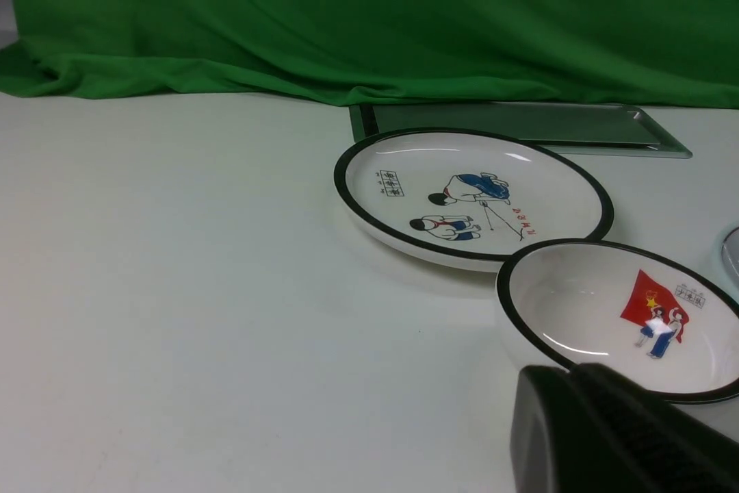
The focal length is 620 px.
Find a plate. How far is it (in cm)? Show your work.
Position in the image: (460, 196)
Opposite edges: (334, 178), (611, 223)
Size in the image = √((611 - 334)² + (223 - 178)²) = 281 px
Real size ≈ 18.6 cm
Distance = focal length · real size / size in the image = 620 · 18.6 / 281 = 41.0 cm
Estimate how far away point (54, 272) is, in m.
0.36
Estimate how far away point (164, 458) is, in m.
0.26
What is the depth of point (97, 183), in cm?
45.5
